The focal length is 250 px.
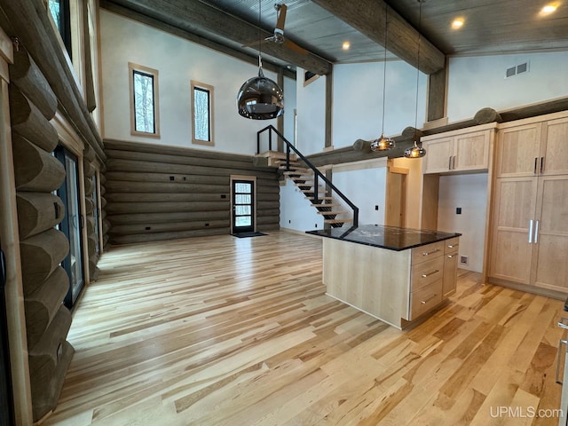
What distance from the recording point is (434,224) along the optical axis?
4945 mm

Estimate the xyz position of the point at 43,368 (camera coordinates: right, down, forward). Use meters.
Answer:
(-1.44, 0.93, 1.47)

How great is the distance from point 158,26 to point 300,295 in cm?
787

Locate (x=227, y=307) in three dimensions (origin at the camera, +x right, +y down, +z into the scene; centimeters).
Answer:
(-67, 113, 294)

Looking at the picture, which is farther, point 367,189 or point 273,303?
point 367,189

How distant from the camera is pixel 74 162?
11.5 ft

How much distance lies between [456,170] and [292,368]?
4.08m

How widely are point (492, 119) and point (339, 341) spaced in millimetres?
3964

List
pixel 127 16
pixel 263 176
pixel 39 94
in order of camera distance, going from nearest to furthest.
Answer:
pixel 39 94, pixel 127 16, pixel 263 176

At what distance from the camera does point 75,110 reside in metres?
2.68

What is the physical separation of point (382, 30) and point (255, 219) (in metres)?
6.58

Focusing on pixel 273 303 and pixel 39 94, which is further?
pixel 273 303

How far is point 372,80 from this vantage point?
19.7 ft

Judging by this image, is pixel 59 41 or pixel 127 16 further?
pixel 127 16

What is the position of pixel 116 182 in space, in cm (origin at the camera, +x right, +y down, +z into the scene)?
(-438, -80, 646)

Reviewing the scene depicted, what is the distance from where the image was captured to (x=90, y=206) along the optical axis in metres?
3.71

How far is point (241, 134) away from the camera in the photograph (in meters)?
8.40

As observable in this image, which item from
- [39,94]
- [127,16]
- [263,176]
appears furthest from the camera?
[263,176]

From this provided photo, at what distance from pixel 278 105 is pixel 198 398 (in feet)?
8.20

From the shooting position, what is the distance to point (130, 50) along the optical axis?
21.0 ft

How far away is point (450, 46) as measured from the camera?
4156 mm

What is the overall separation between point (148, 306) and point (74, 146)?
2.22m

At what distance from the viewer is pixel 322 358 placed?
205 cm
